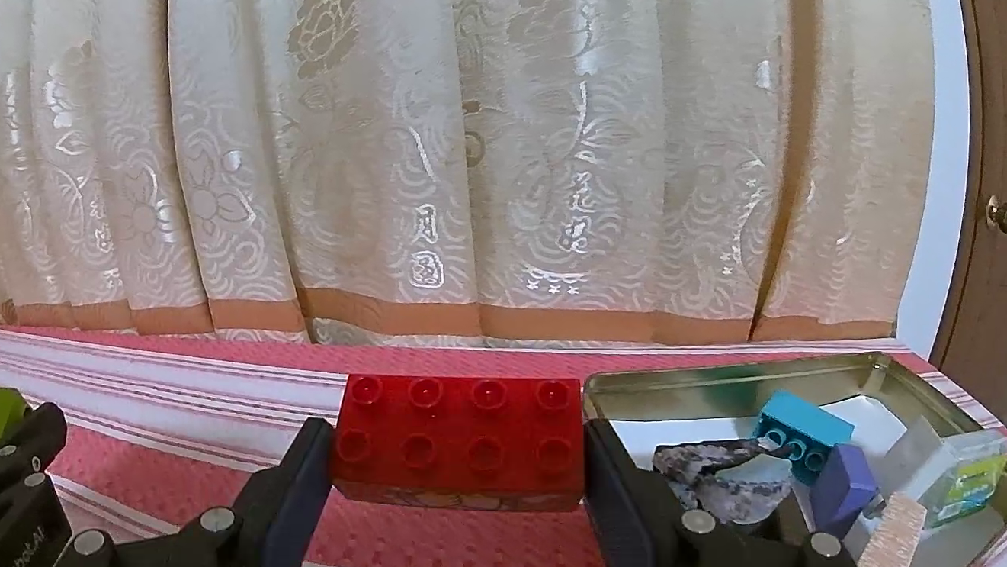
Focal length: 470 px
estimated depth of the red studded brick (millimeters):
106
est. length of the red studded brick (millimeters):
59
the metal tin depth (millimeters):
266
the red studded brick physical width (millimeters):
32
